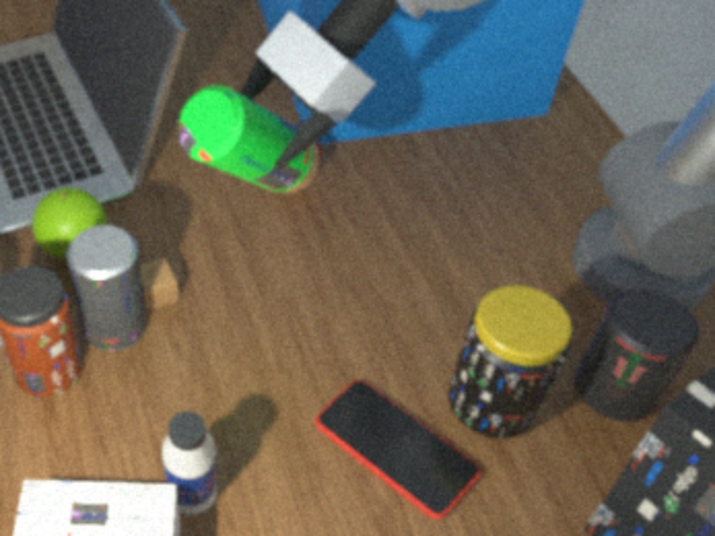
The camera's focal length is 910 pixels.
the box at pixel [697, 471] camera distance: 69 cm
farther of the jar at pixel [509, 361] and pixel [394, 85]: pixel [394, 85]
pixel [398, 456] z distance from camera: 84 cm
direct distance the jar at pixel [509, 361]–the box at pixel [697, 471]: 16 cm
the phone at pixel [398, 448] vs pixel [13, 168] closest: the phone at pixel [398, 448]
